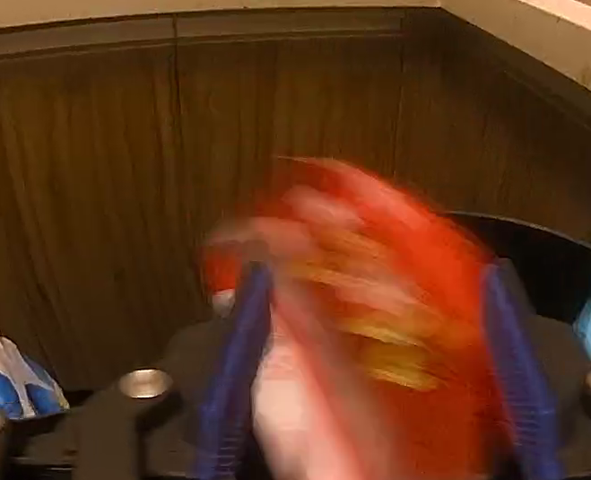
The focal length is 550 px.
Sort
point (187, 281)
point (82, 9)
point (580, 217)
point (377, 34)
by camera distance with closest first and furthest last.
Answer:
point (580, 217) → point (82, 9) → point (377, 34) → point (187, 281)

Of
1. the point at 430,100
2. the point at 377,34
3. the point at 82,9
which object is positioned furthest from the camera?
the point at 430,100

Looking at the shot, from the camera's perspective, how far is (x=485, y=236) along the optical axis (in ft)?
1.002

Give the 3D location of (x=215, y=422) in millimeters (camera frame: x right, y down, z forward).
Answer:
(-13, 29, 83)

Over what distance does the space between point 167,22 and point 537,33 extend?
43.1 cm

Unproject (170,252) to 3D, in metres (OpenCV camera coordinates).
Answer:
(-0.185, 0.022, 0.813)

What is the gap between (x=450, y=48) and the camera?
0.683 metres

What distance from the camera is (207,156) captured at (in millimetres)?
736

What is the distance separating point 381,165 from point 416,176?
58mm

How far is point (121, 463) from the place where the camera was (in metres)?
0.072

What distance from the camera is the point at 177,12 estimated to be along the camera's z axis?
0.621 meters

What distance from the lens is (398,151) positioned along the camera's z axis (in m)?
0.782

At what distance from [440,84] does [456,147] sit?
9.1 cm

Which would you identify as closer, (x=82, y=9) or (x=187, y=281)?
(x=82, y=9)

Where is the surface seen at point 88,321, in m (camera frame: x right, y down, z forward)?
(-0.341, 0.142, 0.866)

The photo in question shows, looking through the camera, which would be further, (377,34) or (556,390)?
(377,34)

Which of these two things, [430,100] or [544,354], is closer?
[544,354]

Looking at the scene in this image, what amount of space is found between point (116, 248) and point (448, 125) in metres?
0.509

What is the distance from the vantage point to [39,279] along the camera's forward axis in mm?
803

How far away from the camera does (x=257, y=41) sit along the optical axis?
0.662 metres

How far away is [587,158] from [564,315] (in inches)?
8.56

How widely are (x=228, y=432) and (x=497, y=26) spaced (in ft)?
1.763

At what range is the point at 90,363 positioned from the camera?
0.926 meters
